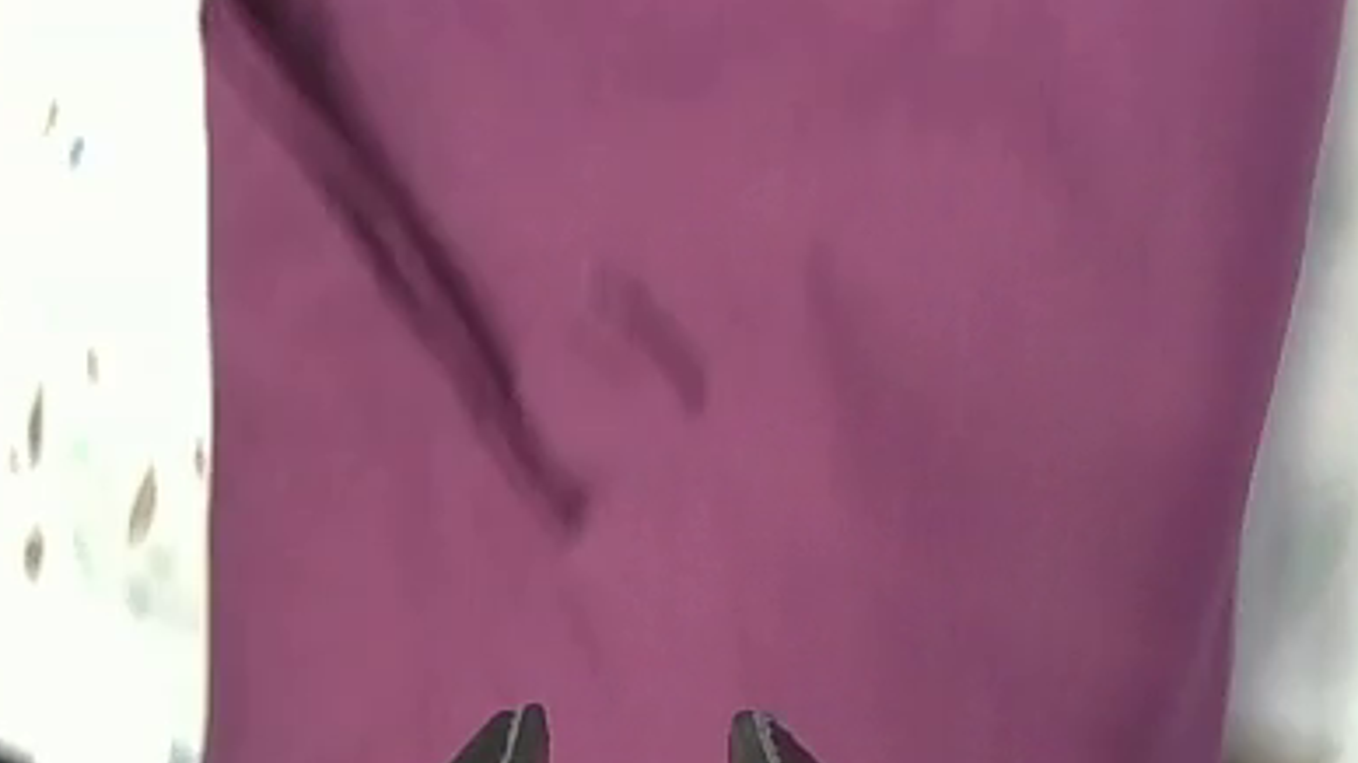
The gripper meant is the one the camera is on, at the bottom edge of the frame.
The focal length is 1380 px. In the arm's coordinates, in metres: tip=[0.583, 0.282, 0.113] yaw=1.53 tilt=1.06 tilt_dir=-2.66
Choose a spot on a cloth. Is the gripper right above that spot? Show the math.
Cloth: at (831, 246)
Going straight down, the gripper lands at: (1015, 685)
Gap right in the picture: about -0.034 m
Gap up in the picture: about 0.073 m
Picture right, in the arm's axes = (cos(yaw), sin(yaw)) = (cos(1.53), sin(1.53)) = (0.041, 0.999)
Picture up, in the arm's axes = (-sin(yaw), cos(yaw)) = (-0.999, 0.041)
Move = gap right * picture right + gap up * picture up = -0.034 * (0.041, 0.999) + 0.073 * (-0.999, 0.041) = (-0.074, -0.031) m
Target = tip + move = (0.583, 0.282) + (-0.074, -0.031) = (0.509, 0.251) m
Length of the move = sqrt((-0.074)^2 + (-0.031)^2) = 0.080 m
Lined up (within 0.02 m)? 0.080 >= 0.02, so no
